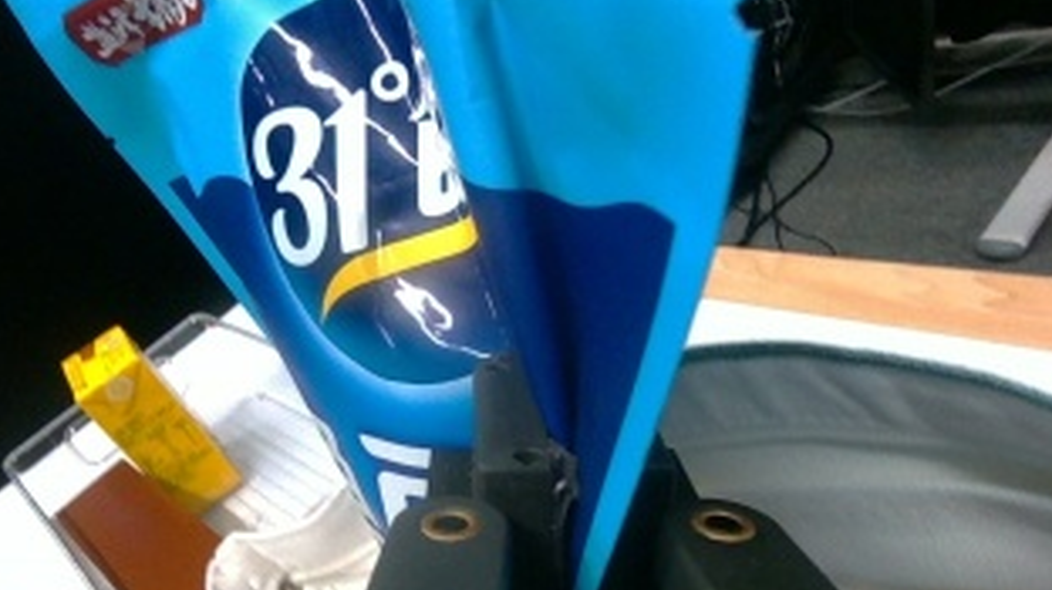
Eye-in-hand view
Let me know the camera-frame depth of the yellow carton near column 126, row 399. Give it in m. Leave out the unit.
0.411
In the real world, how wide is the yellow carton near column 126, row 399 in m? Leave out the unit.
0.043
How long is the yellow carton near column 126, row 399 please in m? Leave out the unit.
0.119
